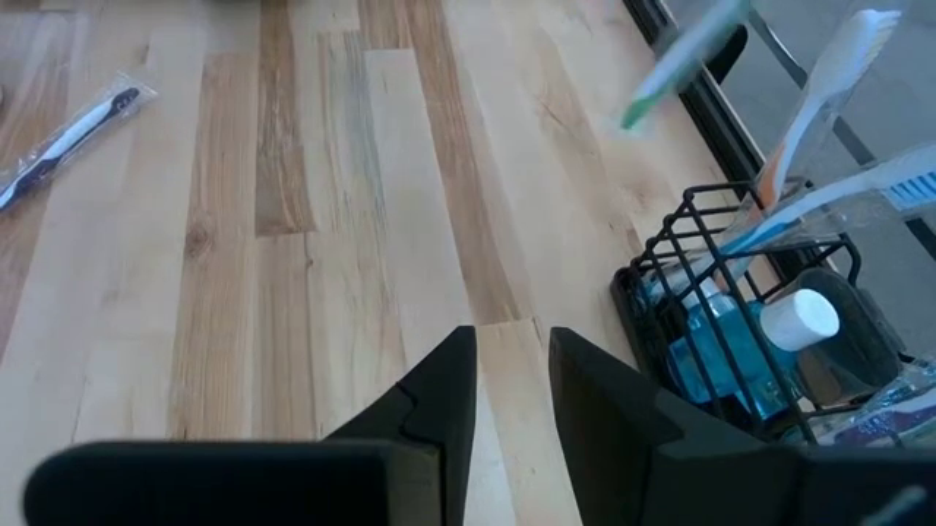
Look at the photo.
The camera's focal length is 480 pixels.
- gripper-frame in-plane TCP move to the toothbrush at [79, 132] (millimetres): 285 left and 27 up
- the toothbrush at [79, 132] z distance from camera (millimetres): 332
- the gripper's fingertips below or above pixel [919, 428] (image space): above
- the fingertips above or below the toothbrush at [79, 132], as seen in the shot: below
